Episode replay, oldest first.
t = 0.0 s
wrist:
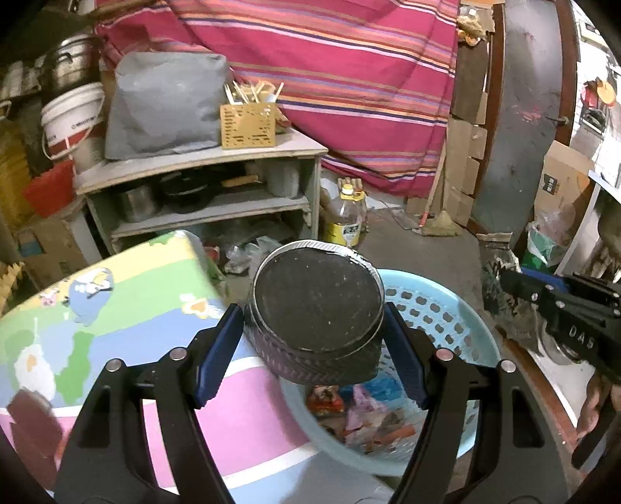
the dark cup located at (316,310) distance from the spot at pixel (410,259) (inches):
46
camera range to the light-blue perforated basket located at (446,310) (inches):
11
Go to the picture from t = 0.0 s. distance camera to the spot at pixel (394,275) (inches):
12
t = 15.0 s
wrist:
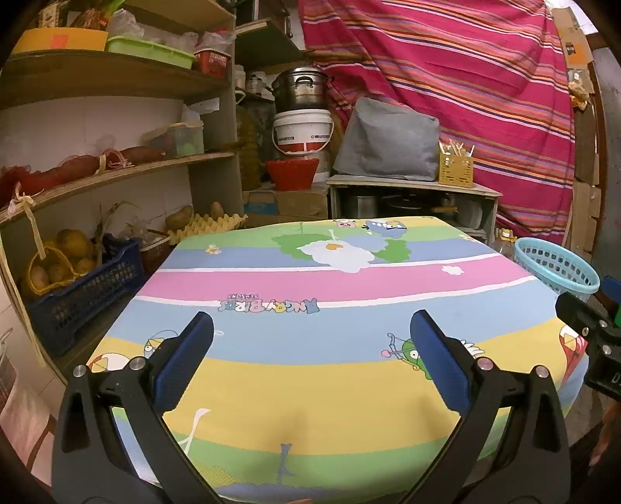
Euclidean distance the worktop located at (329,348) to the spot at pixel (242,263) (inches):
10
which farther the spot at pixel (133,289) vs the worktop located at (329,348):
spot at pixel (133,289)
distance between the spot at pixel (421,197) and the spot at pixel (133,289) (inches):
45
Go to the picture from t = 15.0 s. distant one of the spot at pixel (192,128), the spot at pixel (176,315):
spot at pixel (192,128)
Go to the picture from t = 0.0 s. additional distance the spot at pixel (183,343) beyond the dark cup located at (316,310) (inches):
5
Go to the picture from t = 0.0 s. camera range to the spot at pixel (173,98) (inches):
20
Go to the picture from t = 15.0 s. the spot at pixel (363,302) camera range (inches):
12
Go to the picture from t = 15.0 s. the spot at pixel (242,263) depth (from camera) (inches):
17
